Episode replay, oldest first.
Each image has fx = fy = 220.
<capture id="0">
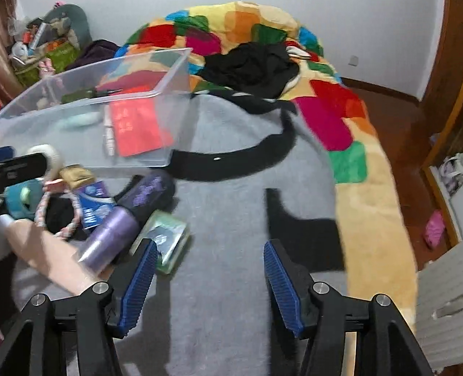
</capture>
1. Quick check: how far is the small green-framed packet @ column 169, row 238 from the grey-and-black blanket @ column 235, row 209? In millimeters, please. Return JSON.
{"estimate_mm": 53}
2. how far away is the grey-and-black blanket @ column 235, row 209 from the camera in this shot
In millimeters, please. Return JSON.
{"estimate_mm": 163}
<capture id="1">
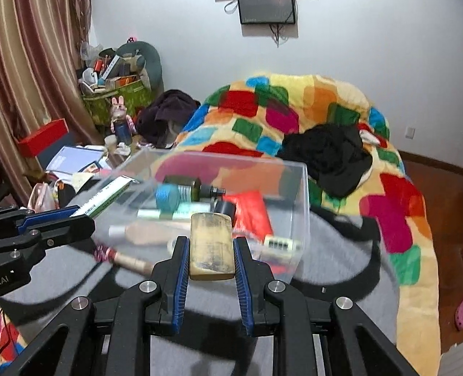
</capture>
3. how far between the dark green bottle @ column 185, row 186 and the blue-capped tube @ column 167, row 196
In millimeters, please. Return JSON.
{"estimate_mm": 43}
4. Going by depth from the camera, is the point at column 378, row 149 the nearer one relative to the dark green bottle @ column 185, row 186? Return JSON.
{"estimate": false}
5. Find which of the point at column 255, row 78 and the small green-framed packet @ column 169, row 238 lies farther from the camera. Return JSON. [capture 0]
{"estimate": "point at column 255, row 78"}
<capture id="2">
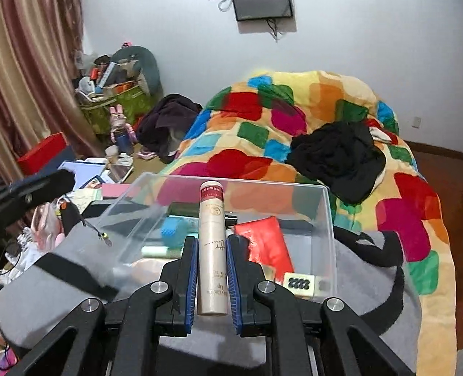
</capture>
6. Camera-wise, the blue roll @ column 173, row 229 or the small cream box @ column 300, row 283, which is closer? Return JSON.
{"estimate": "small cream box"}
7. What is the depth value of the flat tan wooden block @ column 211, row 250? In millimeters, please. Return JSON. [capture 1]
{"estimate_mm": 112}
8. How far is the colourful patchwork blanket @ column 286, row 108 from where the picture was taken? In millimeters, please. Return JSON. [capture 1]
{"estimate_mm": 823}
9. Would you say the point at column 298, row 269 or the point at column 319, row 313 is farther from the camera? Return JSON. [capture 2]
{"estimate": "point at column 298, row 269"}
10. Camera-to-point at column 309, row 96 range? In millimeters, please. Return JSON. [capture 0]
{"estimate_mm": 497}
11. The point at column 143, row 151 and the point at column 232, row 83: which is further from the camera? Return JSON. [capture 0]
{"estimate": "point at column 232, row 83"}
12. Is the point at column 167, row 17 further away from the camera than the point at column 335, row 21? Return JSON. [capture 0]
{"estimate": false}
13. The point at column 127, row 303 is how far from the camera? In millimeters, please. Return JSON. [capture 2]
{"estimate_mm": 66}
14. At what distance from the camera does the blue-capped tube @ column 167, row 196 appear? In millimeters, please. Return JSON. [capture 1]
{"estimate_mm": 276}
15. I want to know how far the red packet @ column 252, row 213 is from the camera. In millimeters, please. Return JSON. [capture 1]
{"estimate_mm": 289}
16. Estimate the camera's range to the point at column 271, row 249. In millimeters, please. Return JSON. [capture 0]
{"estimate_mm": 106}
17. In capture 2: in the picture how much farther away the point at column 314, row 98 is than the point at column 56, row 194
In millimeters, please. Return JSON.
{"estimate_mm": 638}
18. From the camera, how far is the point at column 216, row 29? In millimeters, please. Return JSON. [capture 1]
{"estimate_mm": 1411}
